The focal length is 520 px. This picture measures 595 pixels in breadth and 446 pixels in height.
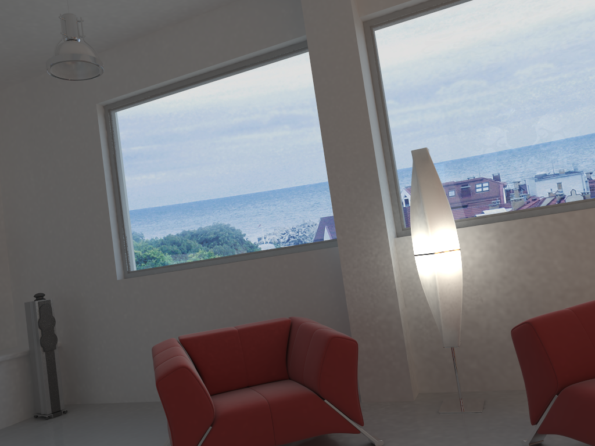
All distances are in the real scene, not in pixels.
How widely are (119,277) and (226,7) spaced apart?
2777 mm

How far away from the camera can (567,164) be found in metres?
3.68

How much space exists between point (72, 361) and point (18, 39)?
3.18m

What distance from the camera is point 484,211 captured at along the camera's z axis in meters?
3.89

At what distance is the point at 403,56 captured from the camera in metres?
4.14

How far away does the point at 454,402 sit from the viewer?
3.59 meters

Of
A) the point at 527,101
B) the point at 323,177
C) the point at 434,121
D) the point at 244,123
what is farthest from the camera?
the point at 244,123

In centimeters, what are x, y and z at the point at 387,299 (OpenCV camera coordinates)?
(67, 57, 384)

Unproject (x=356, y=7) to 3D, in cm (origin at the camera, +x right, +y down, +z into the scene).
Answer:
(47, -173, 412)

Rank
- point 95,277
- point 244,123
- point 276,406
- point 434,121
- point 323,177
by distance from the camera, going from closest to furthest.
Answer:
point 276,406
point 434,121
point 323,177
point 244,123
point 95,277

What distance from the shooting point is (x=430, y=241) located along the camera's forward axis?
11.3 feet

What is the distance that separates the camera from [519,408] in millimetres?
3287

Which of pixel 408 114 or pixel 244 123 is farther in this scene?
pixel 244 123

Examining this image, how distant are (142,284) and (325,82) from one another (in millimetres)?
2600

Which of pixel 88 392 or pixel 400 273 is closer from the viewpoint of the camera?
pixel 400 273

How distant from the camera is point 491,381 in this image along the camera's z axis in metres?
3.74

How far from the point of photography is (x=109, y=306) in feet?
16.9

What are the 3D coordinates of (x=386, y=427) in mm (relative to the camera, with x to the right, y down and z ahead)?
(568, 1310, 3305)

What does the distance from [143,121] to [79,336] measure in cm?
230

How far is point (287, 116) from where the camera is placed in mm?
4536

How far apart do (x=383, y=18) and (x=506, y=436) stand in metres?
3.17

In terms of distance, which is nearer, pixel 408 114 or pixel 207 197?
pixel 408 114

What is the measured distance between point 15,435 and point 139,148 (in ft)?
9.20
